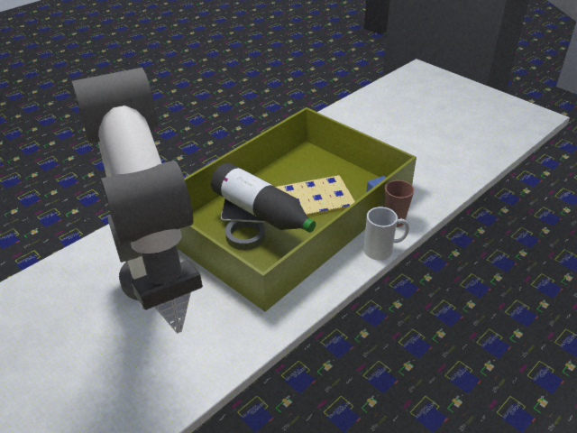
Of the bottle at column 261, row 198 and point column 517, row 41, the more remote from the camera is point column 517, row 41.
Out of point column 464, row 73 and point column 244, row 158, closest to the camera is point column 244, row 158.
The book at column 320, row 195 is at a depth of 1.7 meters.
